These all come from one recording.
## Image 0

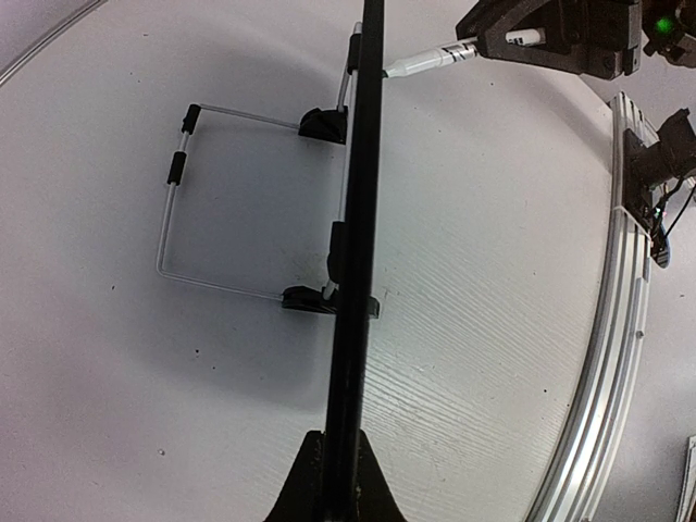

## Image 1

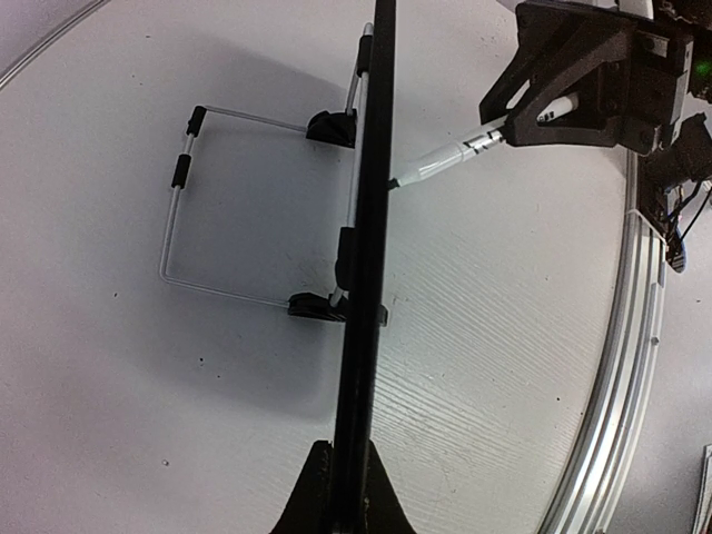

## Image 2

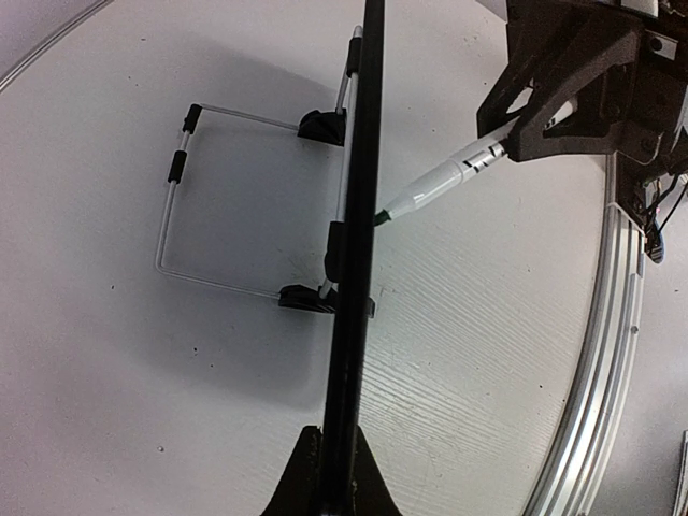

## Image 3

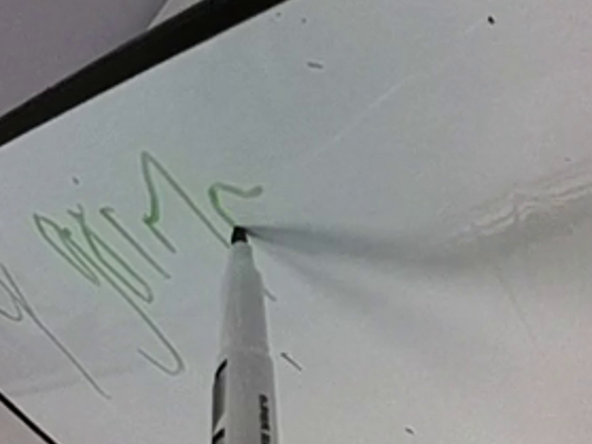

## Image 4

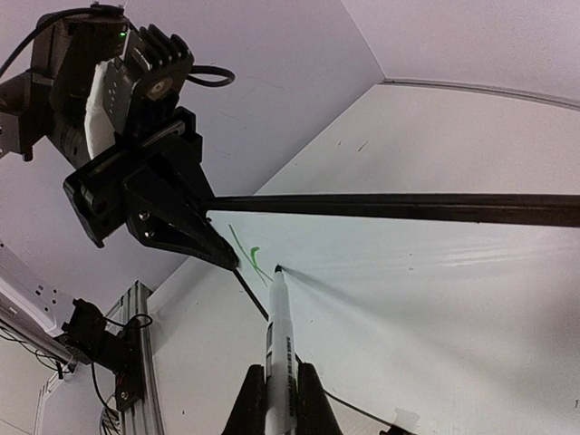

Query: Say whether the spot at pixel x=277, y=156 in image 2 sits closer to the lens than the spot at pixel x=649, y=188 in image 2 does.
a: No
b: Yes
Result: b
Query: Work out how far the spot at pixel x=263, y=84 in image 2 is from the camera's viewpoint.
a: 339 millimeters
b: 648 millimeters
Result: a
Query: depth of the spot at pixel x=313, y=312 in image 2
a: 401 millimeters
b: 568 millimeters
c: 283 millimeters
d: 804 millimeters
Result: c
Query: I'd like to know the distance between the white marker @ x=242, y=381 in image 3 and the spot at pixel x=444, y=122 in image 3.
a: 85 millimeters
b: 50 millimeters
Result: b
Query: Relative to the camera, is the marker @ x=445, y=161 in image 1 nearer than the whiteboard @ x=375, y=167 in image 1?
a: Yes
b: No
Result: b
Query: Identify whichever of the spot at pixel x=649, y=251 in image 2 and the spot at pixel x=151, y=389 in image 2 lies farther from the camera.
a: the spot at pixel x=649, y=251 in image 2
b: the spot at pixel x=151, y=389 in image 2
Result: a
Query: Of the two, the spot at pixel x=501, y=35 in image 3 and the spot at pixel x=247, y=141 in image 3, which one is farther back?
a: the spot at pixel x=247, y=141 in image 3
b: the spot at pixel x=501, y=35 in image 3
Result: a
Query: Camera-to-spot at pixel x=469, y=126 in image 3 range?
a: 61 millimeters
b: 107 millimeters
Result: b
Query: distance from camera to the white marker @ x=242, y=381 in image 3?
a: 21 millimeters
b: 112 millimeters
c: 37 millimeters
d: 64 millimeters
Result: b
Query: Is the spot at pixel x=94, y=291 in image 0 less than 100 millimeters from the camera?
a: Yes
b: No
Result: b
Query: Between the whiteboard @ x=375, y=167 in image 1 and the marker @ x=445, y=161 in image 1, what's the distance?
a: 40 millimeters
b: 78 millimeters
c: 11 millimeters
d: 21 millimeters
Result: b
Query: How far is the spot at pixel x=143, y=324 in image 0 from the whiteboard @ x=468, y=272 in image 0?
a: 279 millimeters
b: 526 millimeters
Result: a
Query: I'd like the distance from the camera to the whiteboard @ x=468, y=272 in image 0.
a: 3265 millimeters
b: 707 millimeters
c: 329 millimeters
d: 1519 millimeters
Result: c
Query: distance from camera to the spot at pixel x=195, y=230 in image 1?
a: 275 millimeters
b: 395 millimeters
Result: a
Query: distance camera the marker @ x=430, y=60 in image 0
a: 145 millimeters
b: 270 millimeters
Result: a
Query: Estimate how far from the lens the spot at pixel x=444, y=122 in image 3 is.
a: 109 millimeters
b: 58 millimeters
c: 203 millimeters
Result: a
